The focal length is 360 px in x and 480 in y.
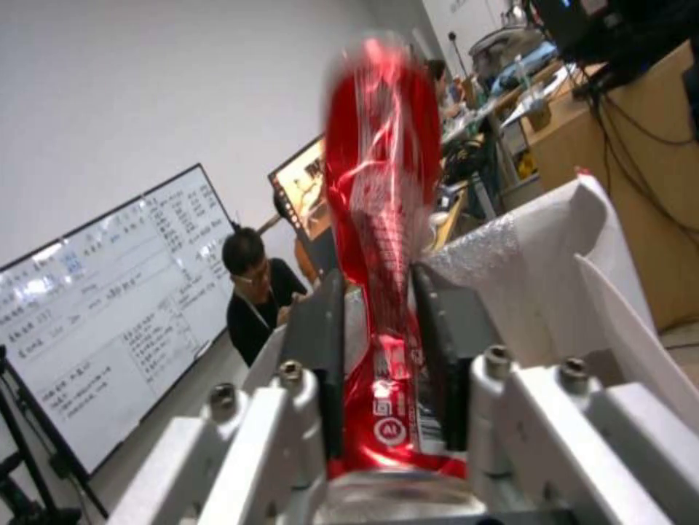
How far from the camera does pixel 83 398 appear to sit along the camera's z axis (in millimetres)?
1888

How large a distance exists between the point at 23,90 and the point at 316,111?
104.03 inches

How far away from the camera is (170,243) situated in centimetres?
247.4

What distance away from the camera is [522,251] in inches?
8.75

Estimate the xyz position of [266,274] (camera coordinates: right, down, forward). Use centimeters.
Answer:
(-39.9, 3.1, 174.8)

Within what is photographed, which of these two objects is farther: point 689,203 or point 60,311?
point 60,311

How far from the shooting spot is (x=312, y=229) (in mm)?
1301

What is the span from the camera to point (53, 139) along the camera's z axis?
2156 mm

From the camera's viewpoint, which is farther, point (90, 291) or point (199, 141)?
point (199, 141)

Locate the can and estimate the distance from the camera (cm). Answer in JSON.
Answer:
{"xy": [378, 182], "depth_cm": 12.4}

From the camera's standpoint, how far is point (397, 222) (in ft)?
0.40

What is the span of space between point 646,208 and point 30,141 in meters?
3.29

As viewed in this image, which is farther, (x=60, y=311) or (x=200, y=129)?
(x=200, y=129)

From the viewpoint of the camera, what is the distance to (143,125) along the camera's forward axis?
2.59m

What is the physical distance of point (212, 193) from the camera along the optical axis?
2836 millimetres

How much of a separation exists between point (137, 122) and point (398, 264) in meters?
2.99

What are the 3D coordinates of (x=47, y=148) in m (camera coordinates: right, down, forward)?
(-1.818, -0.536, 2.121)

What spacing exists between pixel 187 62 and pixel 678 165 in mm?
3326
